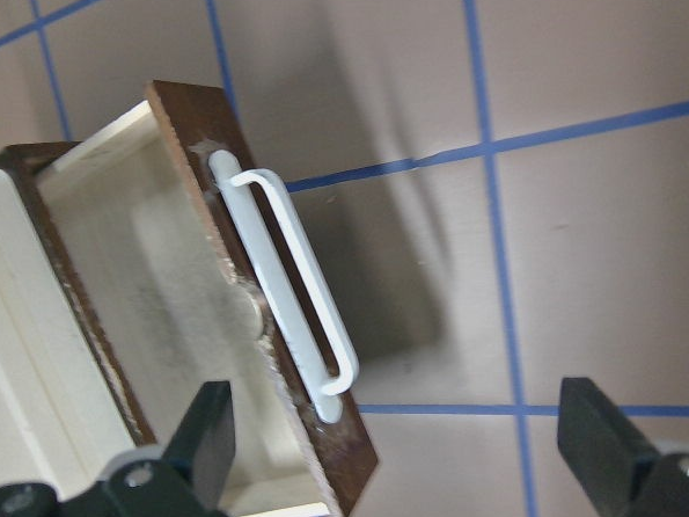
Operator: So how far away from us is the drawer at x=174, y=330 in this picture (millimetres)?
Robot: 453 mm
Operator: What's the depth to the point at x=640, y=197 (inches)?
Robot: 15.9 in
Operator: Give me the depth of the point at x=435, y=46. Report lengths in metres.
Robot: 0.438 m
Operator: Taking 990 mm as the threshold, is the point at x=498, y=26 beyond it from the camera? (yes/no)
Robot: no
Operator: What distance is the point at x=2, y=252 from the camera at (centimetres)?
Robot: 36.2 cm
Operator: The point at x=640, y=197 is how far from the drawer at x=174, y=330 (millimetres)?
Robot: 383 mm
